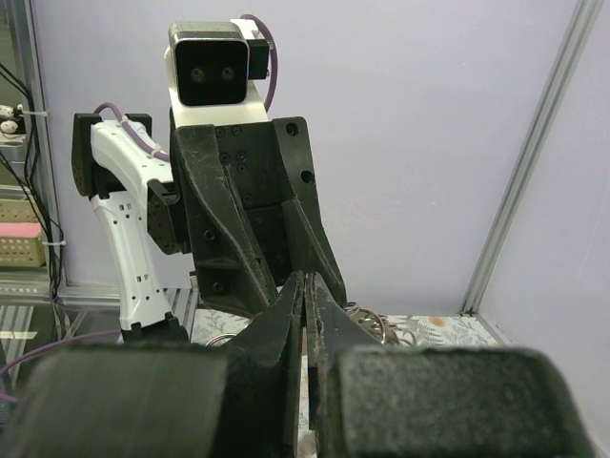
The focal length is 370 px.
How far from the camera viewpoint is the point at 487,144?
0.843m

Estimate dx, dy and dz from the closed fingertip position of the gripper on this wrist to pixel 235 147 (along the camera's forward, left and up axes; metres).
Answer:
(0.070, 0.042, 0.069)

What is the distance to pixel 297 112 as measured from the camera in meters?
0.753

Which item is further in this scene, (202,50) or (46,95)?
(46,95)

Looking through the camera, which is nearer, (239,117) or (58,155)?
(239,117)

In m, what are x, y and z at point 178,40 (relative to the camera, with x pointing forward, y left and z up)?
(0.195, 0.068, 0.101)

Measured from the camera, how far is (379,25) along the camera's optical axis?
2.319 feet

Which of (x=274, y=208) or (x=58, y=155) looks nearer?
(x=274, y=208)

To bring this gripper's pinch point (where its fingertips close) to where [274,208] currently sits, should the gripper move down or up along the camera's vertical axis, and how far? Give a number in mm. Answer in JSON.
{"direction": "up", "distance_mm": 34}

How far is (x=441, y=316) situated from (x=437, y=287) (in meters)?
0.076

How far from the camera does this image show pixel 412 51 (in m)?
0.736

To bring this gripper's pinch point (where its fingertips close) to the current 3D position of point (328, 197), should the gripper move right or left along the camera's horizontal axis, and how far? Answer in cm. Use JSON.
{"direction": "right", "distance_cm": 4.6}

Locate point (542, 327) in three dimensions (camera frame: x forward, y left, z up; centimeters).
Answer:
(80.3, -51.0, -20.5)

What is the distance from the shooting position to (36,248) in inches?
33.08

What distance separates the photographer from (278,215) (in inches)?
8.91

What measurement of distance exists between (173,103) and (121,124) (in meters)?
0.290

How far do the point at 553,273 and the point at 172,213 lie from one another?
2.605 ft

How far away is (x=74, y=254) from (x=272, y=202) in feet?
2.493

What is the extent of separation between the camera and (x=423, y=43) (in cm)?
73.3

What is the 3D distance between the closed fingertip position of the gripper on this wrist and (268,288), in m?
0.018

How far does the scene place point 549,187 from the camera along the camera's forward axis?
0.809 metres

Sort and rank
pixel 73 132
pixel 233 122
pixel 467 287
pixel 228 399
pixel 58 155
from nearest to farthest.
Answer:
pixel 228 399
pixel 233 122
pixel 73 132
pixel 58 155
pixel 467 287

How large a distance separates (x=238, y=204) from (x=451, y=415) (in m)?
0.168

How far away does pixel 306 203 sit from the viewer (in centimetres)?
19.9

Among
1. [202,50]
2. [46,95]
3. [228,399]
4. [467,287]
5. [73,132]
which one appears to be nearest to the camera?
[228,399]

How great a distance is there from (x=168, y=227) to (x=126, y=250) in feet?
0.755

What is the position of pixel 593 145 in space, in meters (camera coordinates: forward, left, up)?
(0.713, -0.551, 0.170)
